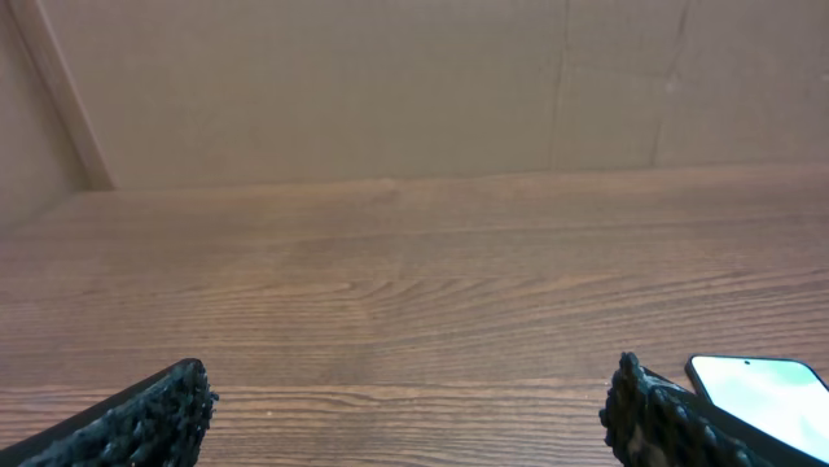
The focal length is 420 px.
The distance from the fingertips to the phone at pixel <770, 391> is 29.2 cm.
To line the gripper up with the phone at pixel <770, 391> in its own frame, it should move 22.7 cm to the right and 13.4 cm down.
